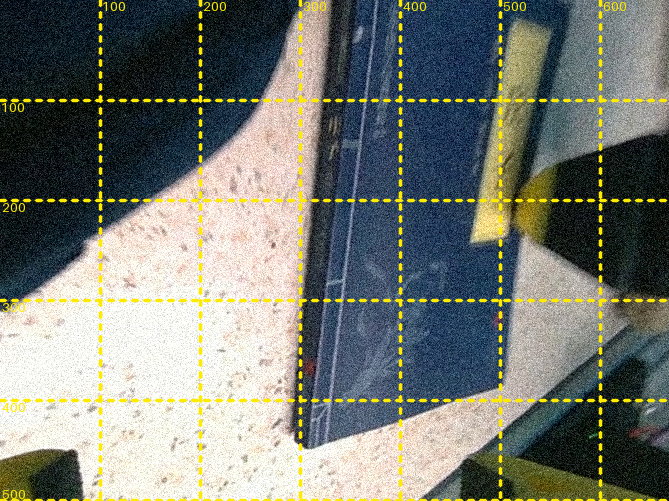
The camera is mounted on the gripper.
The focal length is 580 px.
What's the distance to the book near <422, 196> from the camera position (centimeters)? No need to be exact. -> 23 cm or so.
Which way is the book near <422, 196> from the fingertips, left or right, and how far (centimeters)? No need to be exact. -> About 6 cm to the right, I think.
